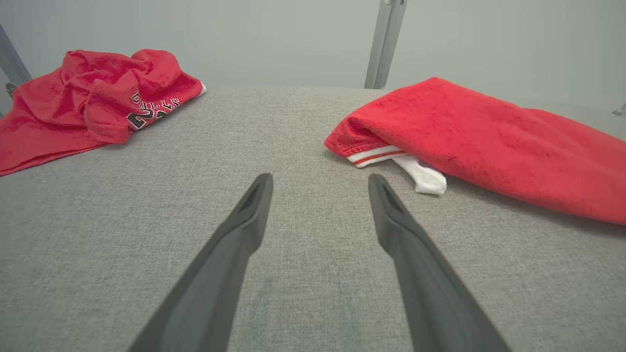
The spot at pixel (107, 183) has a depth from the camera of 196 mm.
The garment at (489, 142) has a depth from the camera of 204 mm.
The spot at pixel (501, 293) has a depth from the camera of 150 mm.
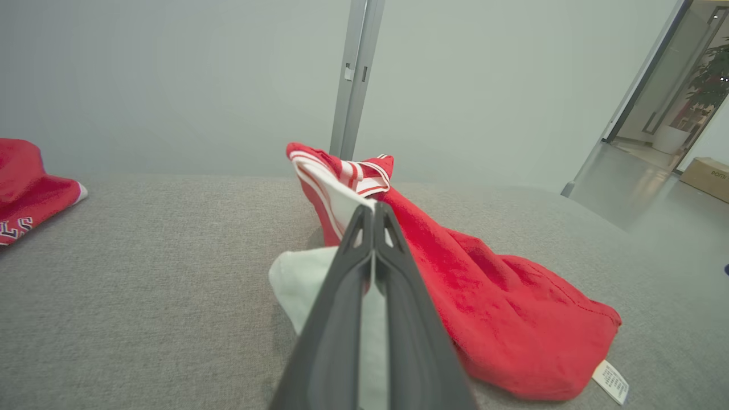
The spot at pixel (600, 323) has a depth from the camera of 248 mm.
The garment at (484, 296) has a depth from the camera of 227 mm.
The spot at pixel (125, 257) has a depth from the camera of 220 mm.
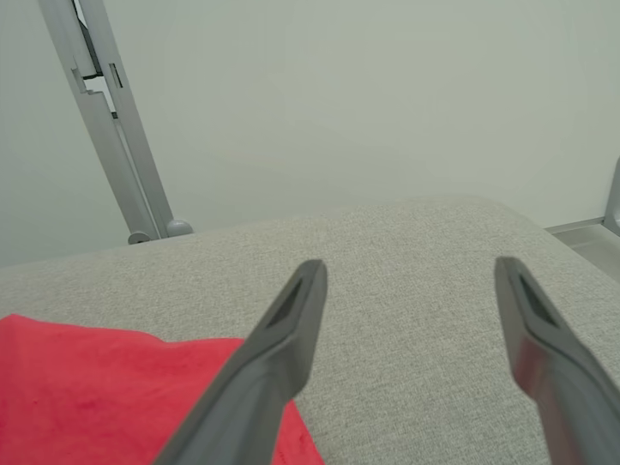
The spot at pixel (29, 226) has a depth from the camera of 754 mm.
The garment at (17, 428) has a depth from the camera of 228 mm.
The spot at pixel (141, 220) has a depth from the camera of 779 mm.
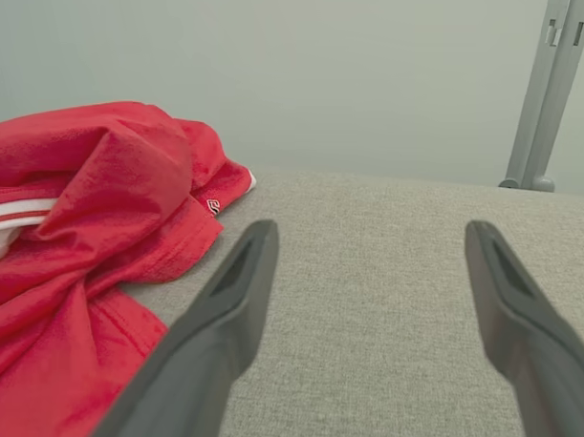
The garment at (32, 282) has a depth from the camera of 275 mm.
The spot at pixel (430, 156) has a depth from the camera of 767 mm.
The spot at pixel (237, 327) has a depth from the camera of 82 mm.
